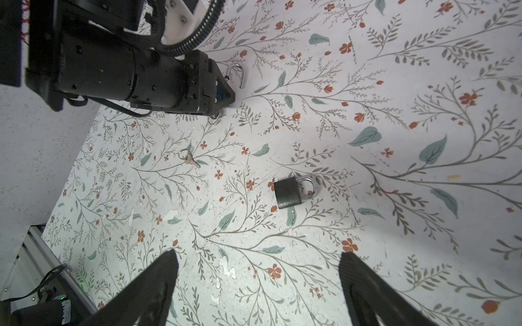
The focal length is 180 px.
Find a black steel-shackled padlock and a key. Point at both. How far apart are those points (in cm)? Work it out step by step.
Black steel-shackled padlock: at (289, 198), depth ≈ 21.7 cm
Key: at (189, 161), depth ≈ 31.5 cm
Difference across the image ≈ 16.1 cm
Depth difference = 31.5 - 21.7 = 9.8 cm
Total distance = √(difference across the image² + depth difference²) = √(16.1² + 9.8²) = 18.8 cm
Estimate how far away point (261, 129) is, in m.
0.274
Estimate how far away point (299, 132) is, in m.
0.247
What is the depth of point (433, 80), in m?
0.199
